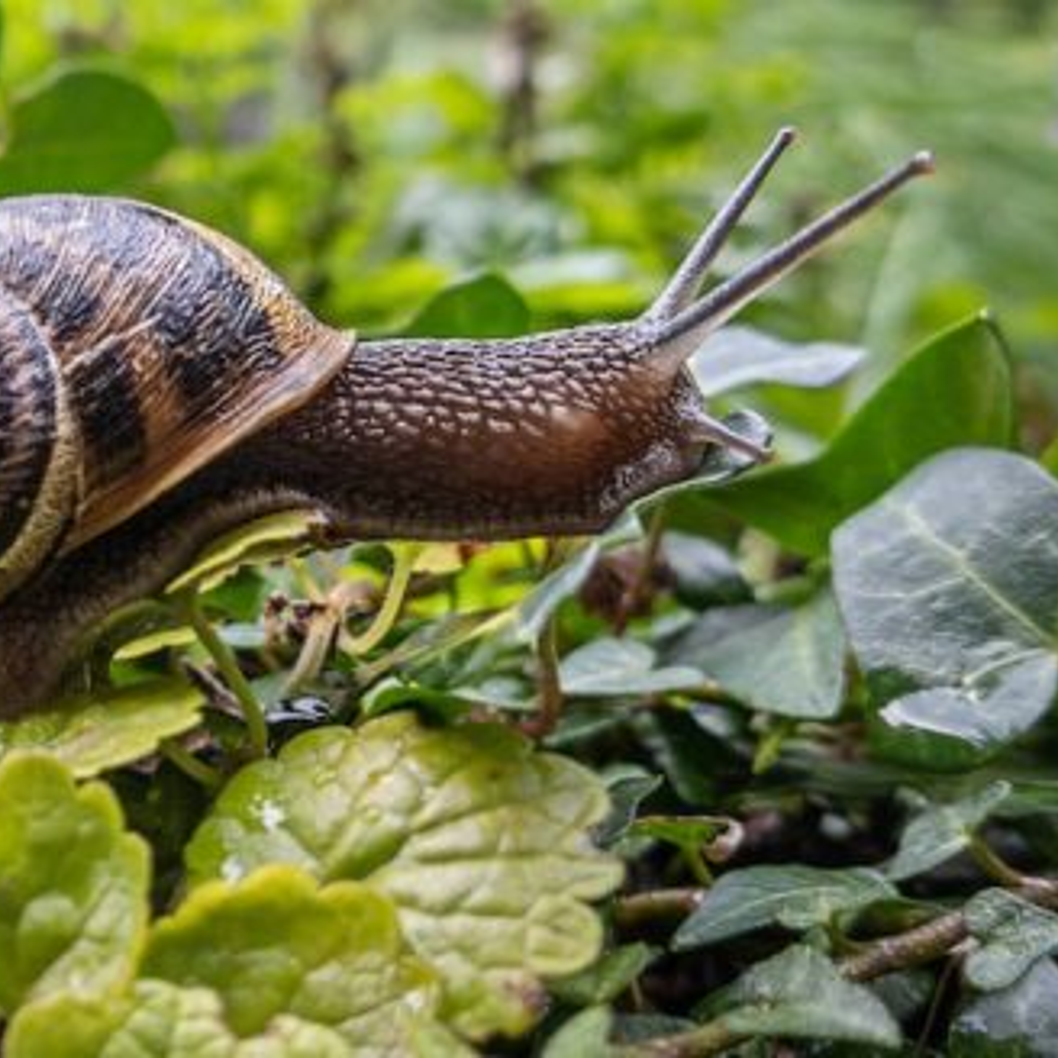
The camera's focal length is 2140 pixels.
What depth does the camera see the green leaf at (433, 849) at?

From the viewpoint of this photo, the green leaf at (433, 849) is 99 millimeters away.

Camera-to-brown striped shell at (37, 391) range?

The brown striped shell at (37, 391) sits 120 millimeters from the camera.

need distance the green leaf at (433, 849) to the snail at (153, 449)

The snail at (153, 449) lies at a distance from the green leaf at (433, 849) of about 34 millimeters.

distance camera the snail

Measured from the camera, the snail is 122 millimeters away.

